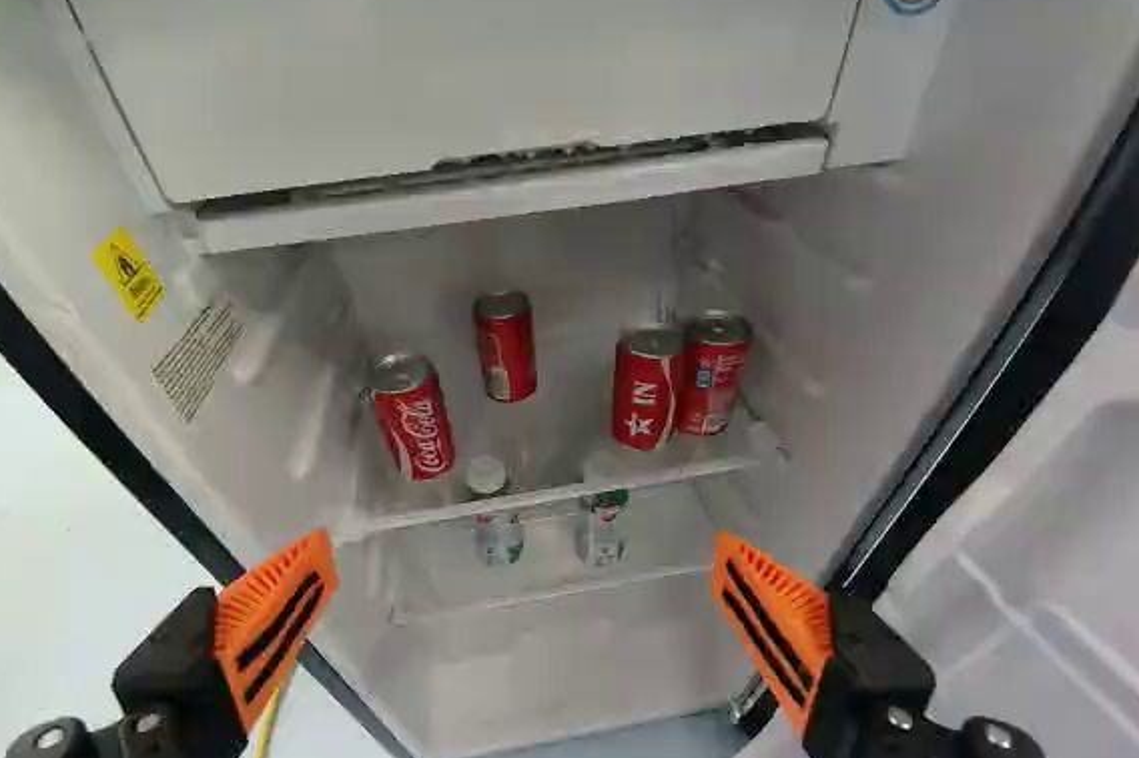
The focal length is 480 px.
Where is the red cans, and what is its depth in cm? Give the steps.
Position in the image: (512, 343)
Endpoints: (499, 294), (513, 401)
Size in the image = √((513 - 499)² + (401 - 294)²) = 108 px
Physical size ≈ 10.7 cm
Distance = focal length · physical size / size in the image = 480 · 10.7 / 108 = 47.6 cm
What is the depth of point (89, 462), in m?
1.08
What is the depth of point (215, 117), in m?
0.20
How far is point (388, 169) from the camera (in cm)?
22.8
